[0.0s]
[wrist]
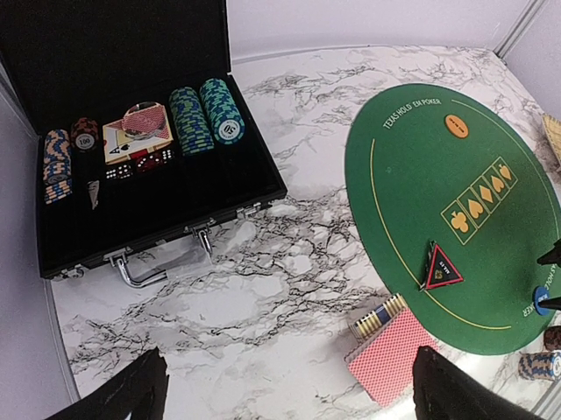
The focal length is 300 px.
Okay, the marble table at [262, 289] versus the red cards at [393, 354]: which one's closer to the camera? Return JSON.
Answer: {"result": "red cards"}
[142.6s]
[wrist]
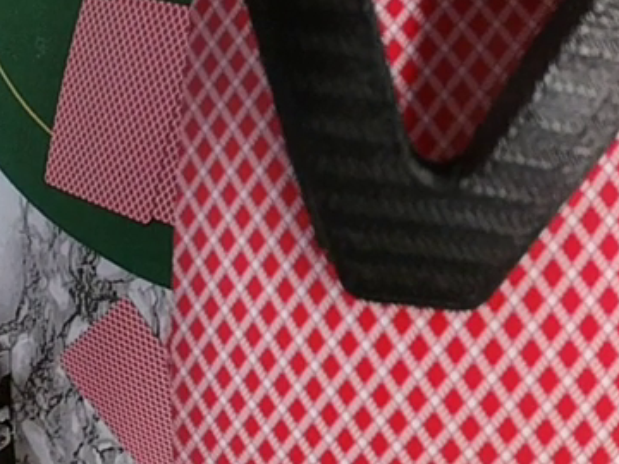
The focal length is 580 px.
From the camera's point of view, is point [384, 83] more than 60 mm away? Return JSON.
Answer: {"result": false}
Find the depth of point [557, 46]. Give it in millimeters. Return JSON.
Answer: {"result_mm": 41}
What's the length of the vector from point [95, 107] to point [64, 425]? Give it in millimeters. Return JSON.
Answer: {"result_mm": 168}
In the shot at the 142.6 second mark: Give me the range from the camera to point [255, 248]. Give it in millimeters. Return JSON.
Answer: {"result_mm": 64}
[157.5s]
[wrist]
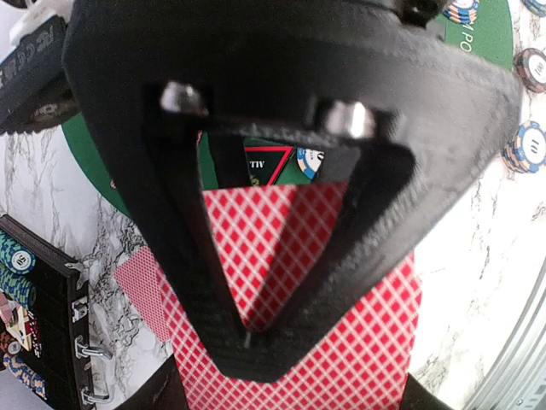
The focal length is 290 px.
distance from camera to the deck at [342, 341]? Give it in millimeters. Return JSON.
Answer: {"result_mm": 57}
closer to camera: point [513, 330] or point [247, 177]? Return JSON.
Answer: {"result": "point [247, 177]"}
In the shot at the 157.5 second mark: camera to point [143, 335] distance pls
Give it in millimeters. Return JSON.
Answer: {"result_mm": 263}
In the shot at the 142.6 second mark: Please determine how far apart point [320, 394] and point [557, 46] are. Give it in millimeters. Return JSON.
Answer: {"result_mm": 43}
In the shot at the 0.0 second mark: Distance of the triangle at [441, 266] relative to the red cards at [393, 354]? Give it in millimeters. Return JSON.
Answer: {"result_mm": 134}
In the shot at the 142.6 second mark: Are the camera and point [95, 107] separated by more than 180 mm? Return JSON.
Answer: {"result": true}
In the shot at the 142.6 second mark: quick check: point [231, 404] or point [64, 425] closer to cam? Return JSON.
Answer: {"result": "point [231, 404]"}
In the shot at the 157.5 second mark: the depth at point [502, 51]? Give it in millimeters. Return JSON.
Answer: {"result_mm": 170}
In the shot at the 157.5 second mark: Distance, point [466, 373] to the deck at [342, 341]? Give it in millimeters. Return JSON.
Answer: {"result_mm": 272}
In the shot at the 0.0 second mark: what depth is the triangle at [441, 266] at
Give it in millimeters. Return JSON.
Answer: {"result_mm": 329}
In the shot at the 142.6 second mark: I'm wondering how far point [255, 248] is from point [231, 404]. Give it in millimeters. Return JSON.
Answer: {"result_mm": 19}
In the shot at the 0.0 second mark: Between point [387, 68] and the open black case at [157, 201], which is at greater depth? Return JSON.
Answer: {"result": "point [387, 68]"}
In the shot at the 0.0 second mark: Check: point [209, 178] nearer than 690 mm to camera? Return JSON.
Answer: {"result": true}
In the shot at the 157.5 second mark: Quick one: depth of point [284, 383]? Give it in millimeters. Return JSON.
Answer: {"result_mm": 65}
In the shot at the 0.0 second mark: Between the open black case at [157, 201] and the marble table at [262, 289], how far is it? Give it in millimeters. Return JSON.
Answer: {"result_mm": 155}
